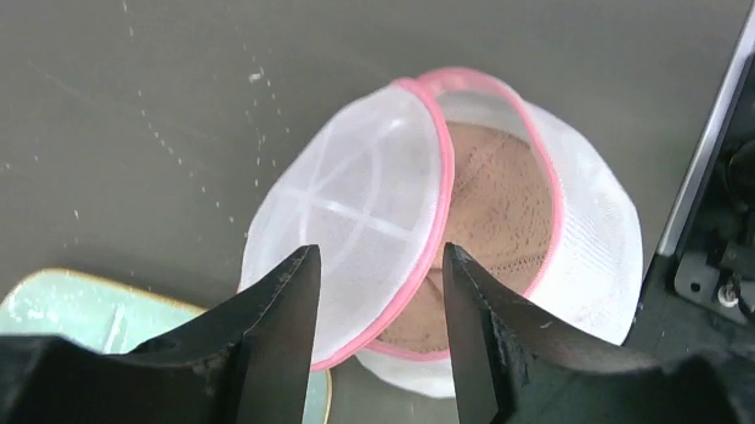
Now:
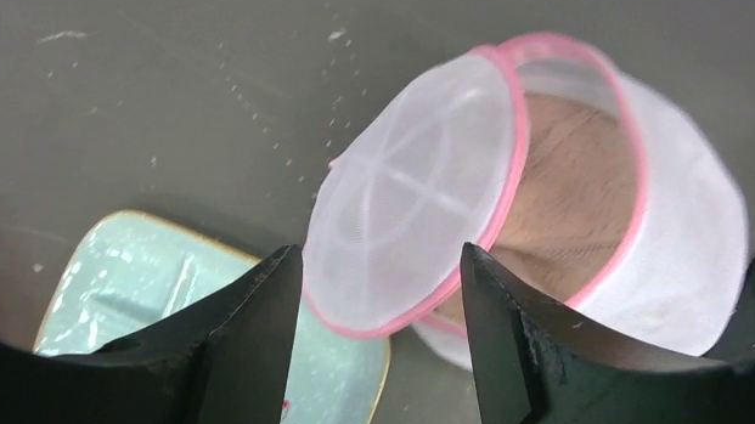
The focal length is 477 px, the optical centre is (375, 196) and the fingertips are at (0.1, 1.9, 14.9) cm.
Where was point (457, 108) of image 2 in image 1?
[384, 137]
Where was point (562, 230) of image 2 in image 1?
[491, 247]
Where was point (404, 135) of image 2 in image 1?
[334, 166]
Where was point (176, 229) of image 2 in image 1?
[105, 282]
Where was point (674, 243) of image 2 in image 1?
[586, 251]
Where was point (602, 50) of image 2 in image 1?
[507, 82]
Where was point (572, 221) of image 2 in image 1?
[499, 239]
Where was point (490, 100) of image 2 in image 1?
[415, 127]
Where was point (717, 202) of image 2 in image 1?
[616, 212]
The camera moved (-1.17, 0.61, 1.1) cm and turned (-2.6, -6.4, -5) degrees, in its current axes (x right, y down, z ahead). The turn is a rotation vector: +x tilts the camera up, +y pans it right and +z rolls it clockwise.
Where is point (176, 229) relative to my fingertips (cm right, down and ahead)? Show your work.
Same point in image 1: (105, 282)
Lens distortion: small
Corrected for the turn = (105, 282) rotated by (2.6, 6.4, 5) degrees = (168, 236)
Parallax in x = 168 − 176 = -8 px, too small to triangulate
Estimated depth ≈ 30.5 cm
Right of the camera = (x − centre x) × depth ÷ focal length = (176 − 375) × 30.5 ÷ 477 = -12.7 cm
Down from the camera = (y − centre y) × depth ÷ focal length = (229 − 196) × 30.5 ÷ 477 = 2.1 cm
Offset = (right, down, depth) − fingertips = (-12.7, 2.1, 30.5) − (0.1, 1.9, 14.9) = (-12.8, 0.2, 15.6) cm
Between the fingers? no
